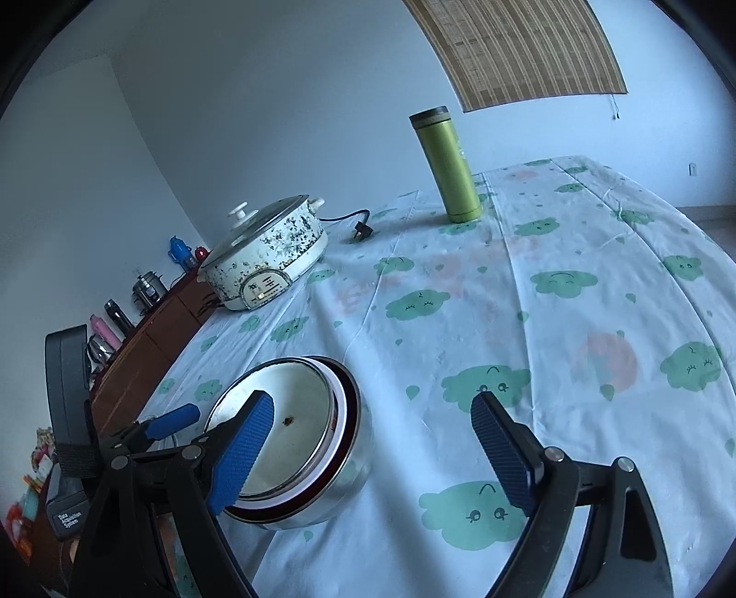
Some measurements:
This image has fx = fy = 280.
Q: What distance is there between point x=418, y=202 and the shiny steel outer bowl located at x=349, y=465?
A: Estimated: 0.566 m.
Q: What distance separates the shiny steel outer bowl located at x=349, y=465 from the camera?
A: The depth is 0.130 m.
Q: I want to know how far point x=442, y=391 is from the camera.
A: The depth is 0.206 m.
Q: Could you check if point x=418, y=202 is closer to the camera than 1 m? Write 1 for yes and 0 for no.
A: 1
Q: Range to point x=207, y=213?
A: Its depth is about 2.219 m.
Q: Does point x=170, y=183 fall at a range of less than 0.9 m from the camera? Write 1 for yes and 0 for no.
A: 0
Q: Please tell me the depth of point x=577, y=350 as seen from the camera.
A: 0.169 m or so.
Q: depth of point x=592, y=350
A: Its depth is about 0.162 m.
